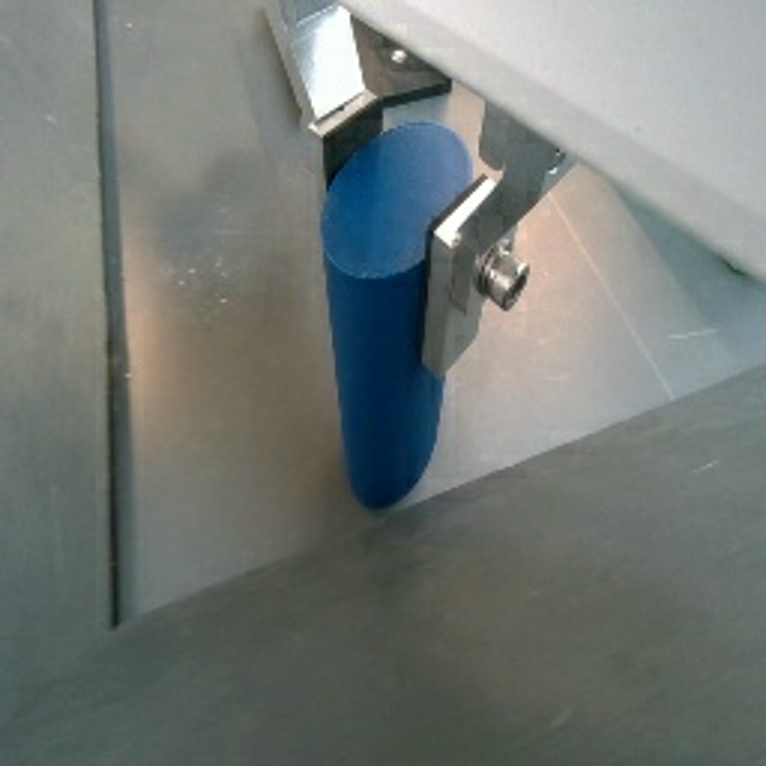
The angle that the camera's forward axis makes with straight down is 33°.
